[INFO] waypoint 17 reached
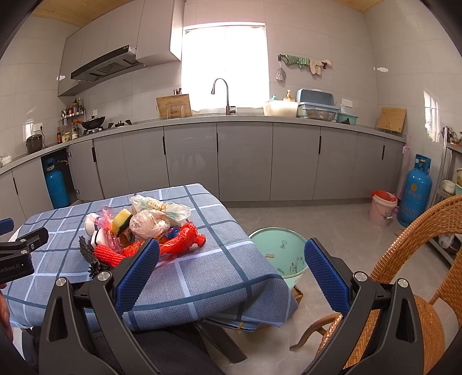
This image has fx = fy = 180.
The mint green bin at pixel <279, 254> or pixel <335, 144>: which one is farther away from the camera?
Pixel <335, 144>
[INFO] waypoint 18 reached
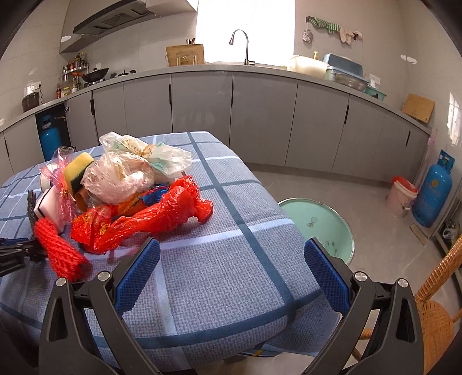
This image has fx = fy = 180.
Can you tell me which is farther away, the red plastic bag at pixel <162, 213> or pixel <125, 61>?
Pixel <125, 61>
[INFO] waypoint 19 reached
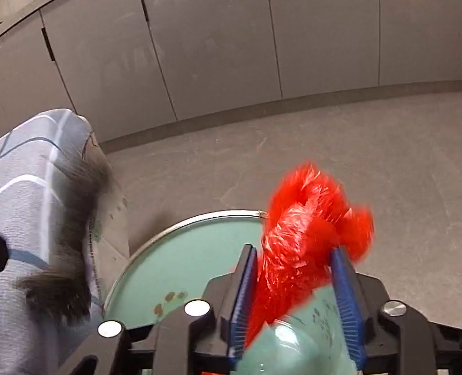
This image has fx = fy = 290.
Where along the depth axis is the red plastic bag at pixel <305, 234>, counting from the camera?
0.12 metres
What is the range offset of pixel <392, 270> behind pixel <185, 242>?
0.29 metres
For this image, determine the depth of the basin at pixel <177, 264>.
0.29 metres
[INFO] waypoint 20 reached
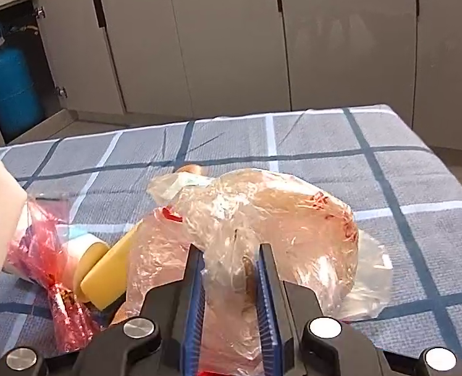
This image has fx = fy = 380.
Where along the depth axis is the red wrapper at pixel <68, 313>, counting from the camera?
0.22 metres
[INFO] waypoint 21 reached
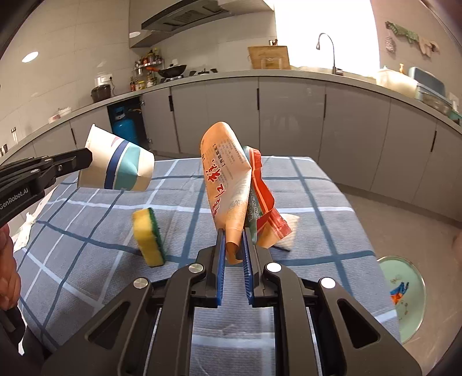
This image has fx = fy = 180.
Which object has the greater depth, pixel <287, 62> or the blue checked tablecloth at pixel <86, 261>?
Pixel <287, 62>
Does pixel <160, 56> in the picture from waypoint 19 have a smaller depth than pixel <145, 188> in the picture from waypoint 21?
No
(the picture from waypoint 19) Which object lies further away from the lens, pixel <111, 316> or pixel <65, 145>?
Pixel <65, 145>
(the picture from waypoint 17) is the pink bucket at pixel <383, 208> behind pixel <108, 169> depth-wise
No
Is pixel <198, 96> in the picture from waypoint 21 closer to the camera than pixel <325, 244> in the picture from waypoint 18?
No
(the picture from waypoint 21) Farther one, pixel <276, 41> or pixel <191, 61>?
Pixel <191, 61>
